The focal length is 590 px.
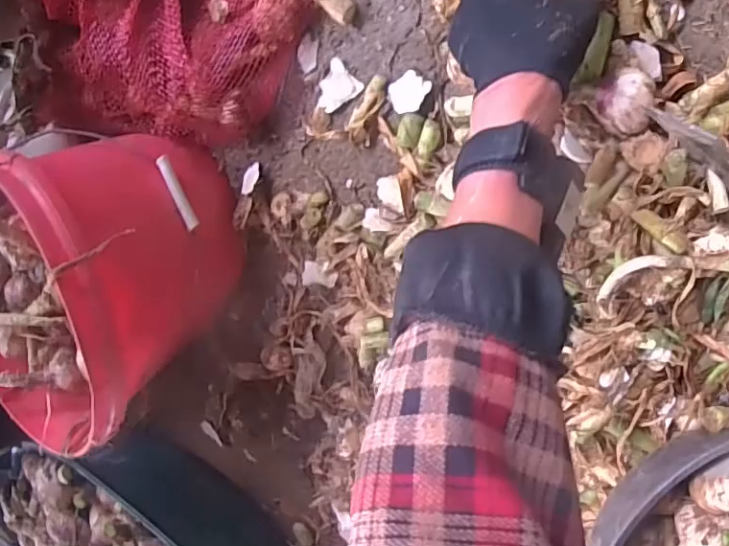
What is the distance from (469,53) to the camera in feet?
1.106

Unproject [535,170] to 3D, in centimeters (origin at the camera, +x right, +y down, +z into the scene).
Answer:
(8.6, -5.3, 28.8)

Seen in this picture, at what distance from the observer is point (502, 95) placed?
30.5 centimetres

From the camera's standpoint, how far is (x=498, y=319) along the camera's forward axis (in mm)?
249

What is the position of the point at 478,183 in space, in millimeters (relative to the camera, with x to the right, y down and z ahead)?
(57, -45, 290)

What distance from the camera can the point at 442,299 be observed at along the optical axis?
259 millimetres

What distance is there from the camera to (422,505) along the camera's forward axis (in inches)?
8.32

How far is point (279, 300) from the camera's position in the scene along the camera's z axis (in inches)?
23.47

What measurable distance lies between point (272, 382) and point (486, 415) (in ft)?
1.417

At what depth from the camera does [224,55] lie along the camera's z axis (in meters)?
0.467

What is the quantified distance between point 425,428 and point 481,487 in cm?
3.1

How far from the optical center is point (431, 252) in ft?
0.877

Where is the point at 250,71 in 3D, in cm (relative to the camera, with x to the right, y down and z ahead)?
(-10.7, -16.1, 47.5)

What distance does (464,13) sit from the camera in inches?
13.21
